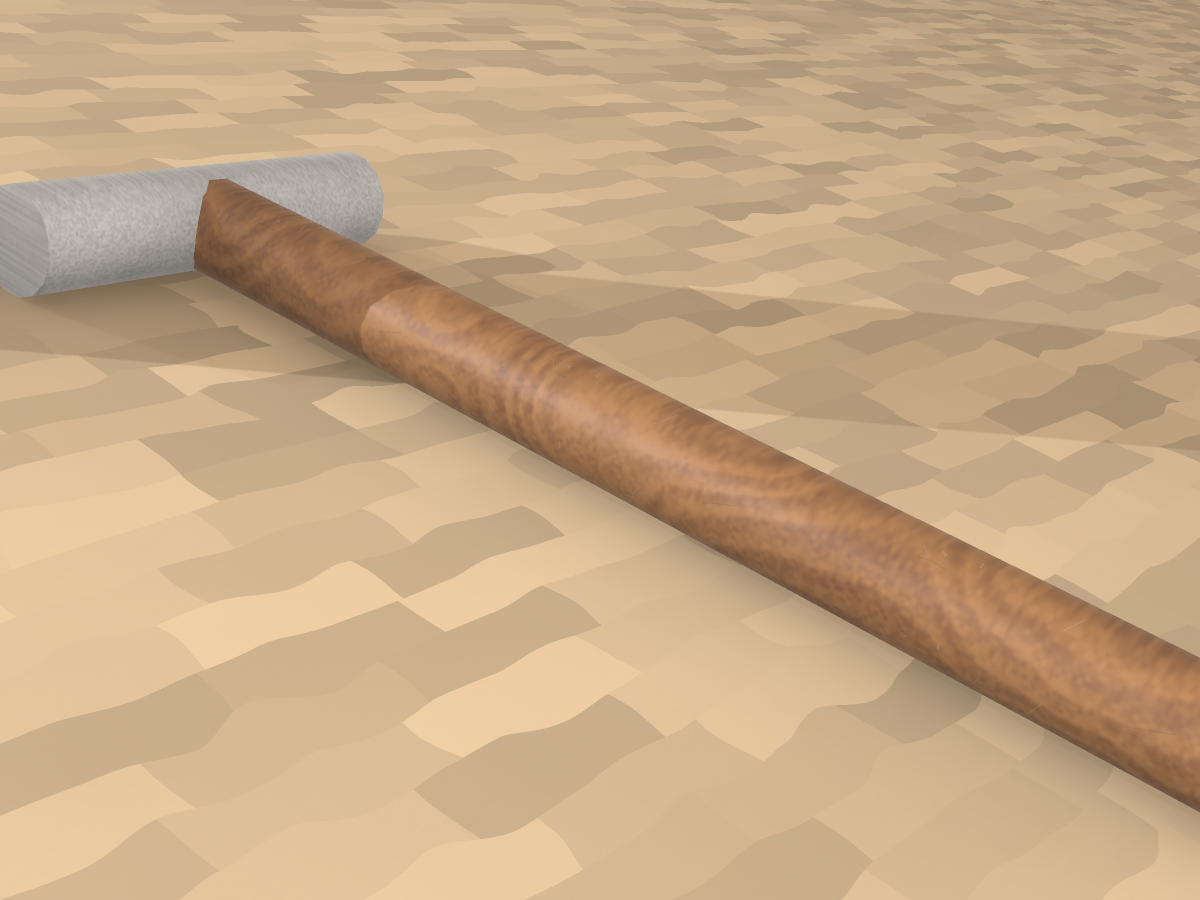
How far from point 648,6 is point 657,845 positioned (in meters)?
0.811

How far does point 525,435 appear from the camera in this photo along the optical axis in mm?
349

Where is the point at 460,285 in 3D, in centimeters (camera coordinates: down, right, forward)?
(-4.7, -4.0, 45.2)

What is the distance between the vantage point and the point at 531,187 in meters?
0.559

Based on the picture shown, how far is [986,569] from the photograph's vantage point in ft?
0.981

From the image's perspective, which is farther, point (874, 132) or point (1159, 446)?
point (874, 132)

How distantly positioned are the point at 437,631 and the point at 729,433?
0.264 feet

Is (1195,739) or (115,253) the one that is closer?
(1195,739)

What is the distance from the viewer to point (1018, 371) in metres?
0.492

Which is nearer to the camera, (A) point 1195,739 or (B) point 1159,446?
(A) point 1195,739

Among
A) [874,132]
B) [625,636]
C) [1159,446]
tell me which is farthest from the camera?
[874,132]

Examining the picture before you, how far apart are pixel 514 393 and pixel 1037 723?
130 millimetres

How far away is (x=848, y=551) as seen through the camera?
0.307 metres

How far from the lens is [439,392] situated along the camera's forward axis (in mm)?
363

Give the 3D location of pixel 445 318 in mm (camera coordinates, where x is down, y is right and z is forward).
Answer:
(-30, -35, 361)

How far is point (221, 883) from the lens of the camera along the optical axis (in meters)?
0.216

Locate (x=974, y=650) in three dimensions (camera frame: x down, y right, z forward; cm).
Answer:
(3.7, 6.9, 29.4)

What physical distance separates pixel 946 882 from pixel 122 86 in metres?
0.429

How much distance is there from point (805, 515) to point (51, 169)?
26.9 centimetres

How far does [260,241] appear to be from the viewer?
1.275 ft

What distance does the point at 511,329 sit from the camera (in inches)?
14.06

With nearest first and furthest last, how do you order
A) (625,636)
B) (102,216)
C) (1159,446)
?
(625,636)
(102,216)
(1159,446)

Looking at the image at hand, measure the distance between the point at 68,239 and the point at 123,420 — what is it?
0.201 feet
